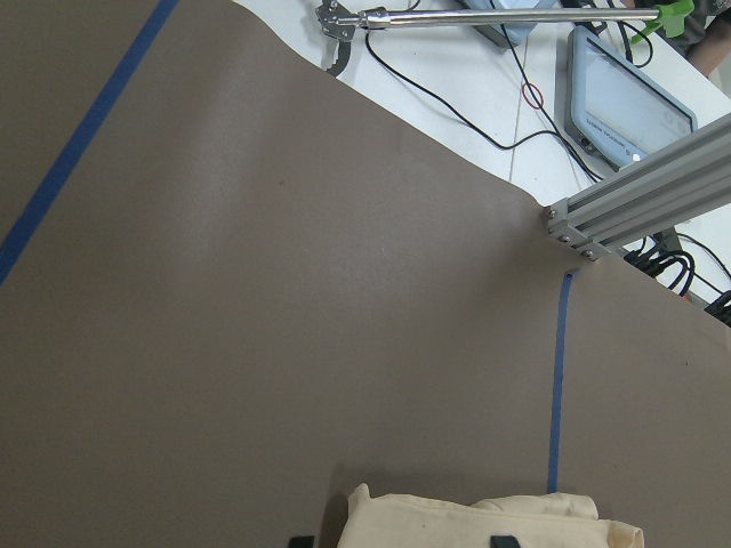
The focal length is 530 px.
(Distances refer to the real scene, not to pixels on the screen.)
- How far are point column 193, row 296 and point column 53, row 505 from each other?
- Close to 12.6 centimeters.
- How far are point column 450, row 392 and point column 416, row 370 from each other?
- Close to 3.3 centimeters.
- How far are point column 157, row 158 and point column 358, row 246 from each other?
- Close to 14.7 centimeters.
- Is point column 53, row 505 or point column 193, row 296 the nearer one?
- Point column 53, row 505, by the look of it.
